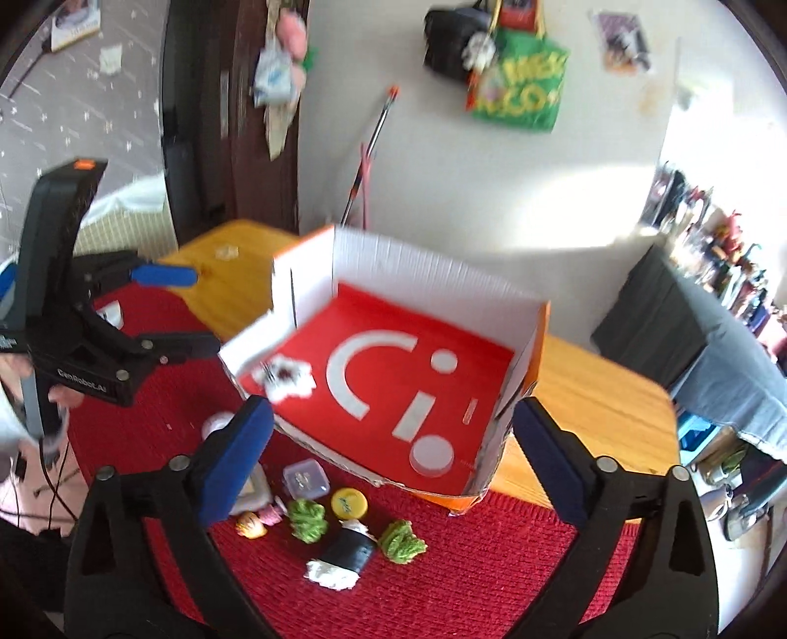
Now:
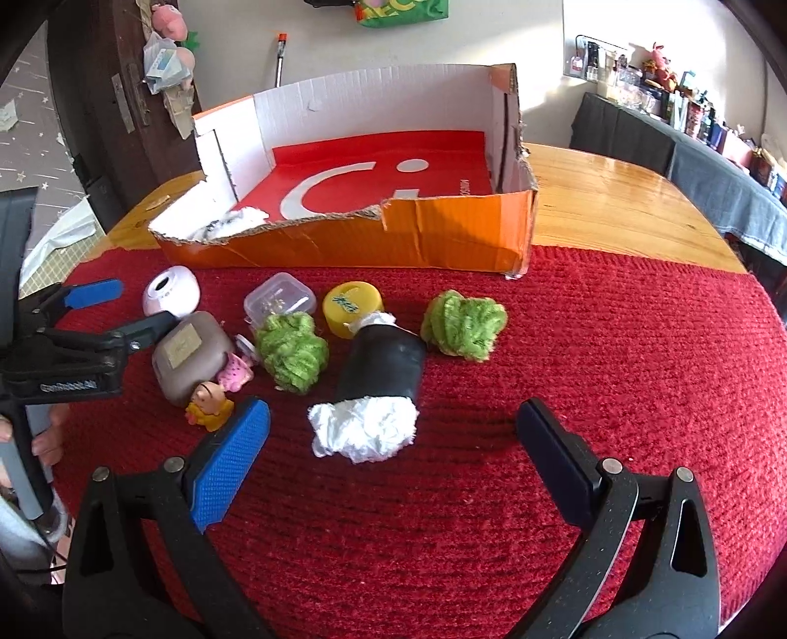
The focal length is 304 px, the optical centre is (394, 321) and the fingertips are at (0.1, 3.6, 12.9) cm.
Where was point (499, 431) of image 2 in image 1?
[394, 596]
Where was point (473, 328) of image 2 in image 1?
[402, 554]
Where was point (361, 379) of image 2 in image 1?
[338, 556]
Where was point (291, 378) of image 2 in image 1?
[303, 538]
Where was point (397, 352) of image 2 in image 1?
[360, 551]
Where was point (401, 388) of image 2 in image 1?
[355, 568]
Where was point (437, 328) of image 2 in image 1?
[384, 546]
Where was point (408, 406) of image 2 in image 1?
[355, 575]
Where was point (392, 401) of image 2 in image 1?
[348, 572]
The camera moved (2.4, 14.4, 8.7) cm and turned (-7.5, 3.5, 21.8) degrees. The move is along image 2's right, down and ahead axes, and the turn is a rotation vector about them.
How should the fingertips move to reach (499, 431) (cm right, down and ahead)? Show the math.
Same point in image 1: (394, 596)
Lens distortion: too large to triangulate
Depth by eye ≈ 11.8 cm
Right of the camera ≈ 4.4 cm
Down from the camera ≈ 4.7 cm
From the fingertips = (right, down, depth) − fingertips = (4.4, 4.7, 11.8) − (0.1, 3.6, 12.9) = (4.3, 1.1, -1.1) cm
Between the fingers? maybe
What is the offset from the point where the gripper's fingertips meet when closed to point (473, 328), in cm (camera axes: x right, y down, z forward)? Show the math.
Same point in image 1: (402, 554)
Lens distortion: too large to triangulate
Depth by eye ≈ 12.8 cm
Right of the camera = (x − centre x) × depth ÷ focal length = (473 − 394) × 12.8 ÷ 304 = 3.3 cm
Down from the camera = (y − centre y) × depth ÷ focal length = (328 − 321) × 12.8 ÷ 304 = 0.3 cm
From the fingertips = (right, down, depth) − fingertips = (3.3, 0.3, 12.8) − (0.1, 3.6, 12.9) = (3.2, -3.3, -0.1) cm
Between the fingers? no
